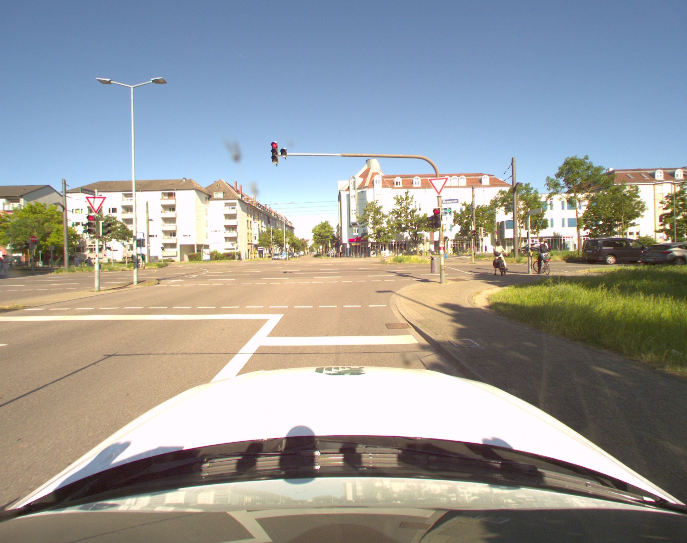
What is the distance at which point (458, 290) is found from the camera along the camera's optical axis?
10.4 meters

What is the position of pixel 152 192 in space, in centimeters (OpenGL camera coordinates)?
(-3945, 1606, -5991)

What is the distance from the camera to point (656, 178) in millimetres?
59372

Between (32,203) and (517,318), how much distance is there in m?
89.9

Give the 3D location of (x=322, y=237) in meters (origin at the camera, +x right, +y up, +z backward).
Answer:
(-5.53, 8.64, -76.61)

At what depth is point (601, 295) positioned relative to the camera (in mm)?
6878

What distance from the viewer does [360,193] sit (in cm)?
5990

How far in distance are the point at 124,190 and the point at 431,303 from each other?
237 ft

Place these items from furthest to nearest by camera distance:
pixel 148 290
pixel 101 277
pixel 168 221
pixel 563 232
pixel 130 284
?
pixel 168 221 > pixel 563 232 > pixel 101 277 > pixel 130 284 > pixel 148 290

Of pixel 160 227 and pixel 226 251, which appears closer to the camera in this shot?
pixel 160 227

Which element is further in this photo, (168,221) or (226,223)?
(226,223)

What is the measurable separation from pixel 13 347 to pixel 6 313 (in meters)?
4.45

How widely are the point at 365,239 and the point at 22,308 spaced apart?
48.0 metres

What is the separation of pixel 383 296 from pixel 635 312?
6.15 meters

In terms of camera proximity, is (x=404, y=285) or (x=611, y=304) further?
(x=404, y=285)

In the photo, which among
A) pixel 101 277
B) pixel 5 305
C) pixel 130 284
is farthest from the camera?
pixel 101 277

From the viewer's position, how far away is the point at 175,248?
6208 centimetres

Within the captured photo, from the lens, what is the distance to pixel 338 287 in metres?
12.4

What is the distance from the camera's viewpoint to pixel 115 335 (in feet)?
18.8

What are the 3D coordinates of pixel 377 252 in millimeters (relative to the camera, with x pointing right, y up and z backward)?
(5917, 3347, -53095)

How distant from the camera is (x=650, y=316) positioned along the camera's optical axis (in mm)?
4570

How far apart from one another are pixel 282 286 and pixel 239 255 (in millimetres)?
58029

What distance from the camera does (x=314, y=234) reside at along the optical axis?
78.4 meters
